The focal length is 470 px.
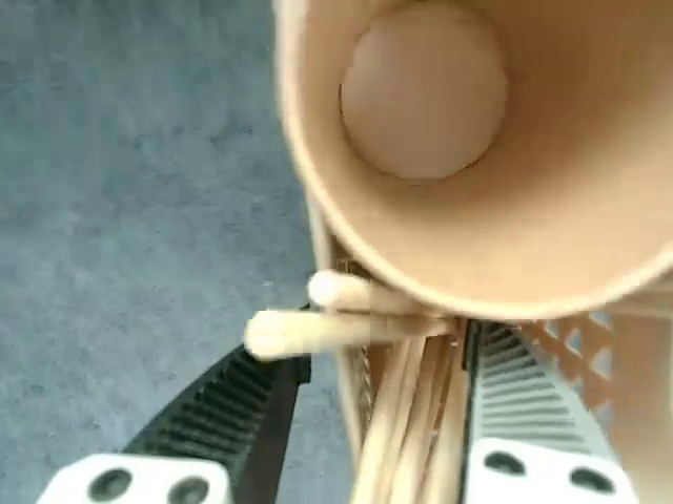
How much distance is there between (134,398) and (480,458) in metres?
0.25

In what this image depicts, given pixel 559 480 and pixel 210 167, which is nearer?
pixel 559 480

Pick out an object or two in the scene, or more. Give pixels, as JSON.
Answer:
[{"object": "cup", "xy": [474, 138]}]

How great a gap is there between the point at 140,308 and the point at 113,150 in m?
0.09

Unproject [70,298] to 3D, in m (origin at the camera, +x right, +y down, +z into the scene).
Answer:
(-0.149, 0.027, 0.270)

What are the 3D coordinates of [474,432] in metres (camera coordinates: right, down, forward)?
(0.025, 0.032, 0.085)

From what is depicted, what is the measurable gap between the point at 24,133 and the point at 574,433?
0.29 m

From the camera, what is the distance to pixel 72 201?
0.859 ft

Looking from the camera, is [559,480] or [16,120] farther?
[16,120]

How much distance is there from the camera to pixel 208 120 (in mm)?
254

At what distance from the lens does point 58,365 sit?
10.85 inches

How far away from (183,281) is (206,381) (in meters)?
0.18

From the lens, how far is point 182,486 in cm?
7.3

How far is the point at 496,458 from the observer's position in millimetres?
77

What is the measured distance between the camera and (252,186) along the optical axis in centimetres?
25.9

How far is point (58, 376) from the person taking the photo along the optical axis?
0.28 meters

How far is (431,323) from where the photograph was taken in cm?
11.9

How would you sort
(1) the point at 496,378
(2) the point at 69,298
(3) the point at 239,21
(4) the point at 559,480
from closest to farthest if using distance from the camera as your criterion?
1. (4) the point at 559,480
2. (1) the point at 496,378
3. (3) the point at 239,21
4. (2) the point at 69,298
